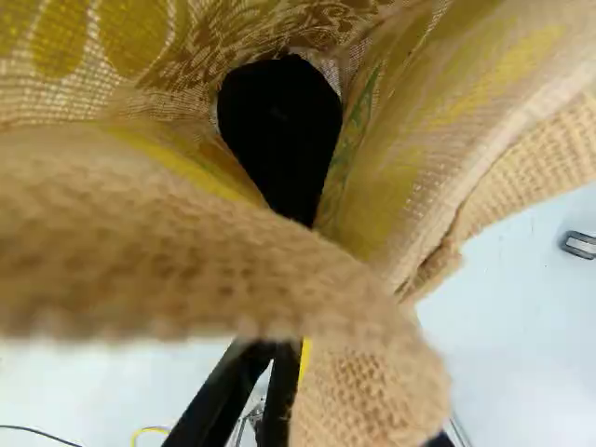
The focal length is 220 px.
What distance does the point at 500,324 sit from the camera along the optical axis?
608mm

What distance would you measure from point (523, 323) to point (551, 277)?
5.71 inches

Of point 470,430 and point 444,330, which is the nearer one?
point 444,330

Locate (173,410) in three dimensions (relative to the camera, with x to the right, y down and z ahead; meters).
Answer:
(-0.462, 0.618, 0.760)

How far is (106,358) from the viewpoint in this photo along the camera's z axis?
710 mm

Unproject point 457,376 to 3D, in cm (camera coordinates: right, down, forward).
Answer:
(45.3, 43.3, 66.1)

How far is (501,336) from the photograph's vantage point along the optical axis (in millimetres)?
619

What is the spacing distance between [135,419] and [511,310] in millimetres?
1286

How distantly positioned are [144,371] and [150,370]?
0.072 ft

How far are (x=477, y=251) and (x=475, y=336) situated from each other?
0.26 m

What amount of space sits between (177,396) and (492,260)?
40.84 inches

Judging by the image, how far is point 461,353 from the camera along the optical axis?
64.0 cm

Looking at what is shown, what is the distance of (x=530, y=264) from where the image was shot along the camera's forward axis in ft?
1.82

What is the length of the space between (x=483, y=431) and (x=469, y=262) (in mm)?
661

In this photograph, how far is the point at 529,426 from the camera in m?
0.72

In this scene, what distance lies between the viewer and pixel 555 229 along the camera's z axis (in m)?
0.53

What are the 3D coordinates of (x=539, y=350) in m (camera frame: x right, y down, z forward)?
(0.679, 0.345, 0.629)

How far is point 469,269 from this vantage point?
22.16 inches

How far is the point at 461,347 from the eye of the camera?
634 mm
